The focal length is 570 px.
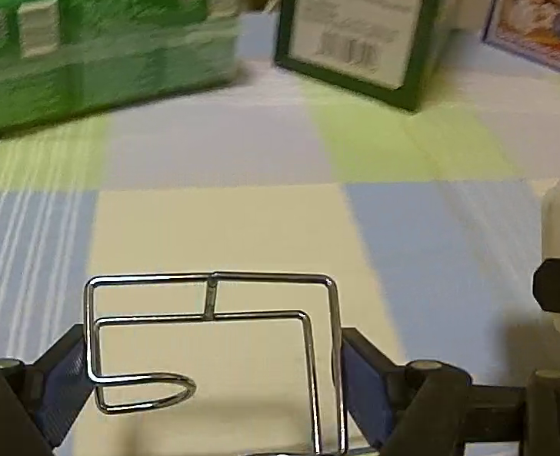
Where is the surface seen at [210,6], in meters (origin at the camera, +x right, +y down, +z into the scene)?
(-0.045, -0.150, 0.367)

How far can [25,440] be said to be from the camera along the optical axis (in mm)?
72

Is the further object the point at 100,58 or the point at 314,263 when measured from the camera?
the point at 100,58

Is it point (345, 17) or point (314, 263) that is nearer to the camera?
point (314, 263)

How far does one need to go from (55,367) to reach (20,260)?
17.5cm

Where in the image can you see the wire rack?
(213, 363)

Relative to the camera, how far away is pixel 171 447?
20.8 centimetres

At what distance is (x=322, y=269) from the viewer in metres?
0.294

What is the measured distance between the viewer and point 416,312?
0.918 feet

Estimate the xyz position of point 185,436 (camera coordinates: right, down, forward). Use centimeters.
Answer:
(-3.5, 8.2, 21.2)

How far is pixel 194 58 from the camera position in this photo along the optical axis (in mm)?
385

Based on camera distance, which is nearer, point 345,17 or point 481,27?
point 345,17

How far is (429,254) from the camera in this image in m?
0.314

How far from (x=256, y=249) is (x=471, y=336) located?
11.9cm

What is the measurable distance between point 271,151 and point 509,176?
0.568ft

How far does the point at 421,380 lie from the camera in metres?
0.103

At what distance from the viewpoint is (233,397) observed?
230 mm
